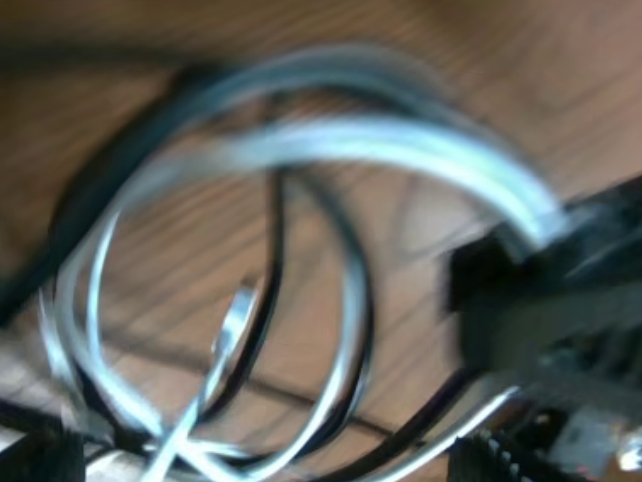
camera depth of pixel (593,225) (mm) ... 91
pixel (625,58) depth (from camera) (mm) ... 518
camera range to pixel (498,239) (mm) ... 95
distance from camera to pixel (348,26) (mm) ... 274
depth at pixel (57,184) (mm) ... 177
pixel (43,212) z distance from camera (mm) ... 174
